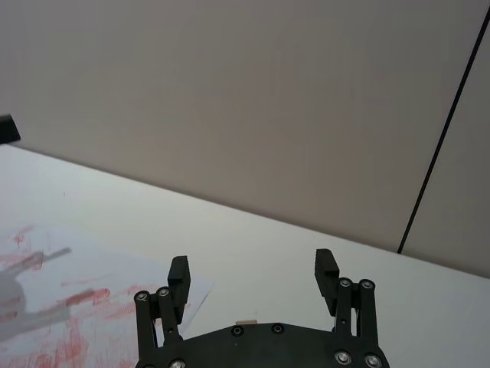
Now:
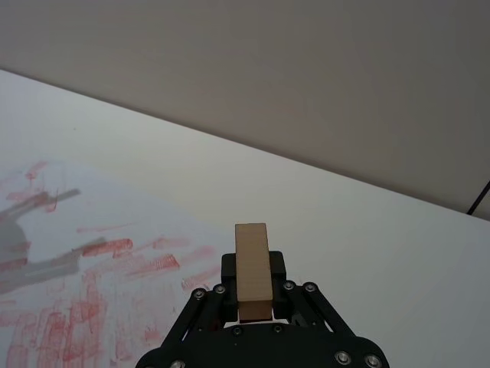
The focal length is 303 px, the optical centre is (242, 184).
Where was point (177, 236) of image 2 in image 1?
[148, 283]
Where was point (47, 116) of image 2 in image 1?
[32, 185]
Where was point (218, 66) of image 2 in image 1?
[182, 139]
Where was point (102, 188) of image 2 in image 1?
[84, 246]
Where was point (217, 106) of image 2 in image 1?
[183, 170]
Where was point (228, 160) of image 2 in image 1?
[193, 216]
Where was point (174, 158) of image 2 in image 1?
[147, 216]
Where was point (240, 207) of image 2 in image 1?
[203, 255]
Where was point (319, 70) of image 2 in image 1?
[260, 142]
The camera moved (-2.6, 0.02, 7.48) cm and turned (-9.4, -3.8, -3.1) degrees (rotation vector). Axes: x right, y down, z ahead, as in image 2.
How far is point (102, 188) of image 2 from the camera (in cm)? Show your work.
Same point in image 1: (84, 246)
Lens distortion: small
With the camera's turn undone = (84, 246) rotated by (9.4, 3.8, 3.1) degrees = (110, 187)
Disparity in x = 110 - 102 = 8 px, too small to triangulate
Estimated depth: about 33.8 cm
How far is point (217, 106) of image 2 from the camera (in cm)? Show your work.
Same point in image 1: (183, 170)
Lens distortion: small
With the camera's turn undone = (183, 170) rotated by (9.4, 3.8, 3.1) degrees = (205, 117)
Disparity in x = 205 - 217 = -12 px
Pixels from centre = 205 - 242 = -37 px
Depth = (focal length * move right - pixels from centre * move ahead) / disparity = (303 * (-2.6) - (-37) * 7.48) / (-12) = (-787.8 - (-276.76)) / (-12) = -511.04 / (-12) = 42.6 cm
